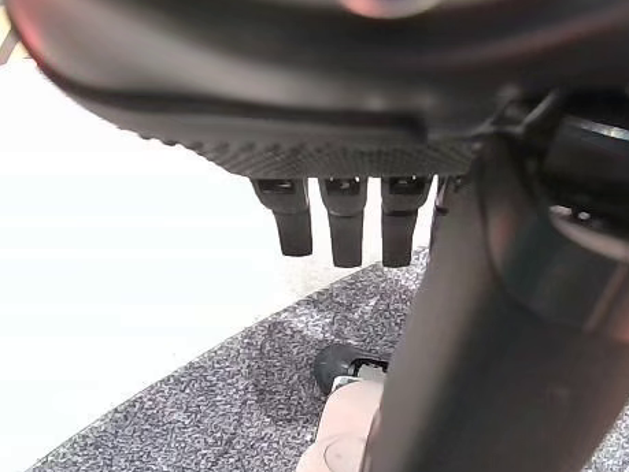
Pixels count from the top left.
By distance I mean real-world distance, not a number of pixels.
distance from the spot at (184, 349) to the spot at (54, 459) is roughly eighteen centimetres
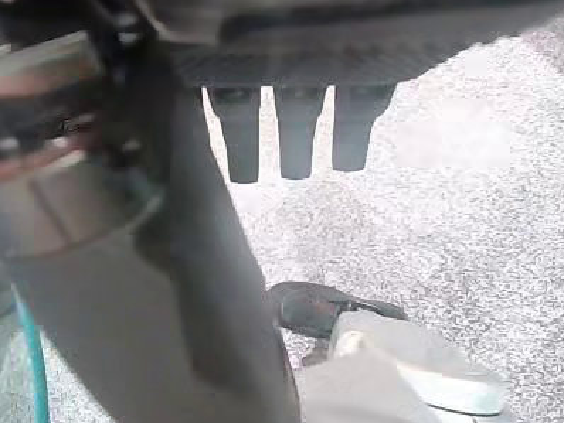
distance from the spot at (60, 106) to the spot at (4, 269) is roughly three centimetres
